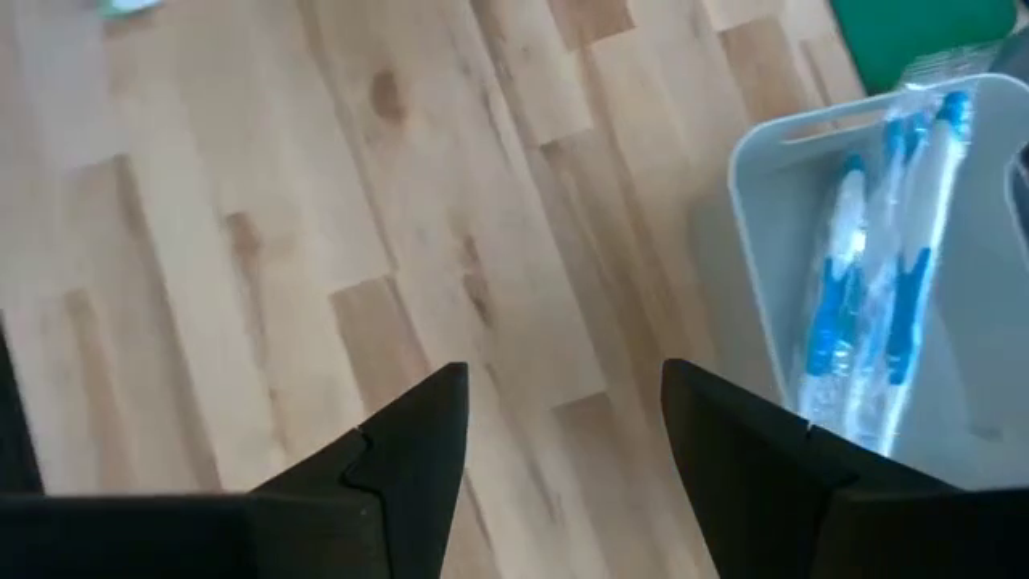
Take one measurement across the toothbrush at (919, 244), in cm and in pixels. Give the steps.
Real size ≈ 12.3 cm
Opposite edges: (886, 388), (955, 92)
Size in the image = √((955 - 886)² + (388 - 92)²) = 304 px
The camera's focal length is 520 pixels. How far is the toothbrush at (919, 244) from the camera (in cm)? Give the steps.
Distance = focal length × real size / size in the image = 520 × 12.3 / 304 = 21.0 cm
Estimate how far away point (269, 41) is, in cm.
31.0
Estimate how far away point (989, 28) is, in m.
0.301
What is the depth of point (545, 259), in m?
0.297
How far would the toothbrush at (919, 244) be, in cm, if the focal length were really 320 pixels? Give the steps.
Distance = focal length × real size / size in the image = 320 × 12.3 / 304 = 12.9 cm
